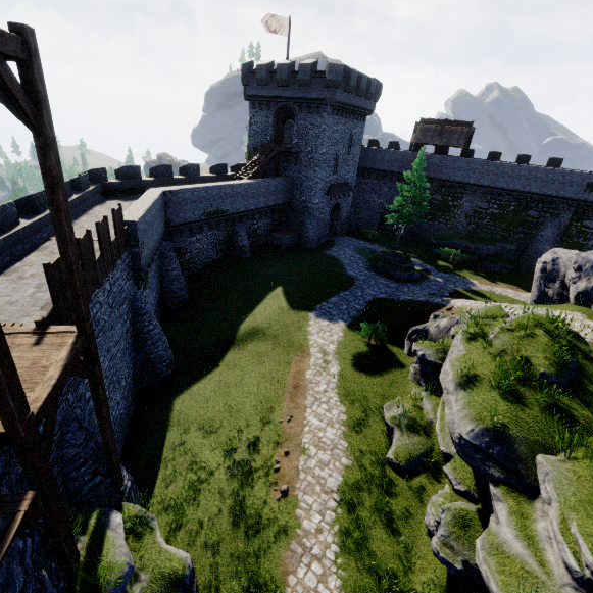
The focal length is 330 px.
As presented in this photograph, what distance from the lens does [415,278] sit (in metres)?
29.7

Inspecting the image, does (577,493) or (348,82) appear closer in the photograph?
(577,493)

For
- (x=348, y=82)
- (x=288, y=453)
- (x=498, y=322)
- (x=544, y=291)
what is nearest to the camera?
(x=288, y=453)

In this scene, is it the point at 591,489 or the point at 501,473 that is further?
the point at 501,473

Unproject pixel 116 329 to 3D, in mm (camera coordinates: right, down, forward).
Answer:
(-7825, 1402, 13948)

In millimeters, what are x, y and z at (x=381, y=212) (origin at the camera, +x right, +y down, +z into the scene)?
(11653, -11673, 45506)

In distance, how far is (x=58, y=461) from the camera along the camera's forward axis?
29.2ft

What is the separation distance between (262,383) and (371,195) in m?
35.7

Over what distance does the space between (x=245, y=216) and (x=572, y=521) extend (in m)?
29.2

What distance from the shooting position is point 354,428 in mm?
14093

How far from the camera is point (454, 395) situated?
35.9 ft

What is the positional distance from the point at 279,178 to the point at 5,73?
98.7 ft

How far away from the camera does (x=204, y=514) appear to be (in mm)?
11318

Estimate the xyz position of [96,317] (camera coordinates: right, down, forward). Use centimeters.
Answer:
(-726, 76, 1159)

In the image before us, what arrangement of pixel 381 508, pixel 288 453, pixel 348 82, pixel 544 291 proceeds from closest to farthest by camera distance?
pixel 381 508, pixel 288 453, pixel 544 291, pixel 348 82

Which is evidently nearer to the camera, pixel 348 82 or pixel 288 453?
pixel 288 453

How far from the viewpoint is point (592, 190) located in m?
33.1

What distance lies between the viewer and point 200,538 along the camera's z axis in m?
10.7

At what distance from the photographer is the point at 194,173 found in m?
29.1

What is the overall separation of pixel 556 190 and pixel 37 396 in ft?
146

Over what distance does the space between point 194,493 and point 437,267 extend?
2980 cm

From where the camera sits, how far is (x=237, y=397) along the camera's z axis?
16.8 metres

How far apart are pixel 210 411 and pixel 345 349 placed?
26.6ft
